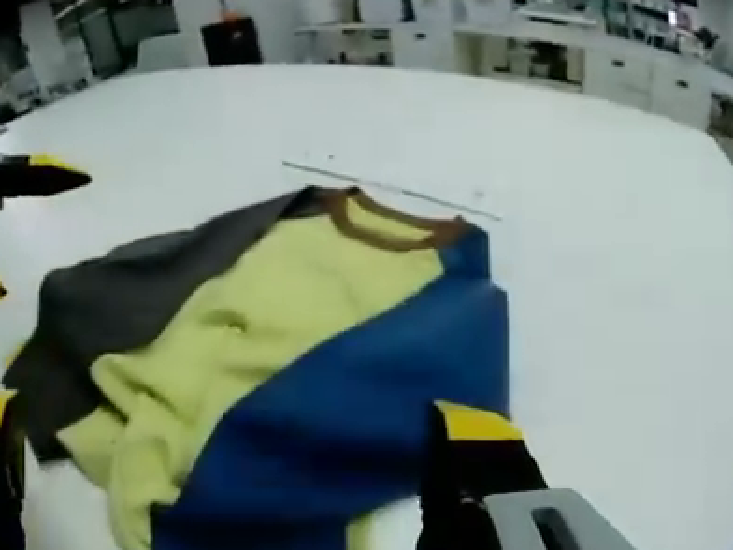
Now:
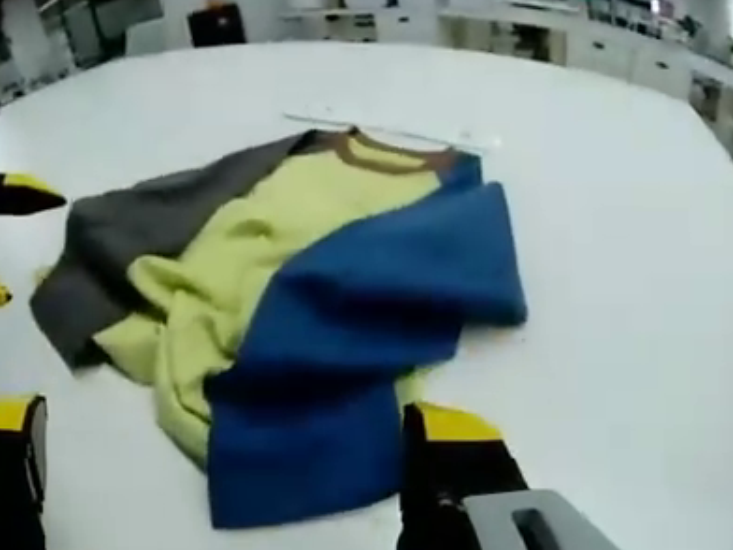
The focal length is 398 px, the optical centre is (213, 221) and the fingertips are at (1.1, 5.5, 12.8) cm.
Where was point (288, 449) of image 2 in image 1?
out of view
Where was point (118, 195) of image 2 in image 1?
[93, 266]
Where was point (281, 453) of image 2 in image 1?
out of view
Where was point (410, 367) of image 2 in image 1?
[368, 509]
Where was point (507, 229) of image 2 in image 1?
[505, 348]
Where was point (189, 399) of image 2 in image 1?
[135, 524]
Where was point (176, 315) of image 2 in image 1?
[134, 424]
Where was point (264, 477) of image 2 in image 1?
out of view
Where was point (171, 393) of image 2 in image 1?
[120, 510]
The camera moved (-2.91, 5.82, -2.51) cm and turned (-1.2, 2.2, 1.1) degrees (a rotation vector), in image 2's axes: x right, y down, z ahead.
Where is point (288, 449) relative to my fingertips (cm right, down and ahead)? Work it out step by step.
In image 1: out of view, so can't triangulate
Depth ≈ 14.8 cm
Right of the camera ≈ 3.2 cm
Down from the camera ≈ 9.8 cm
From the fingertips = (right, down, depth) - fingertips = (3.2, 9.8, 14.8) - (1.1, 5.5, 12.8) = (2.1, 4.3, 2.0) cm
Between the fingers? no
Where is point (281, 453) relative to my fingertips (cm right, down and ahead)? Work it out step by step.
In image 1: out of view, so can't triangulate
Depth ≈ 14.7 cm
Right of the camera ≈ 2.9 cm
Down from the camera ≈ 9.9 cm
From the fingertips = (right, down, depth) - fingertips = (2.9, 9.9, 14.7) - (1.1, 5.5, 12.8) = (1.8, 4.4, 1.9) cm
Between the fingers? no
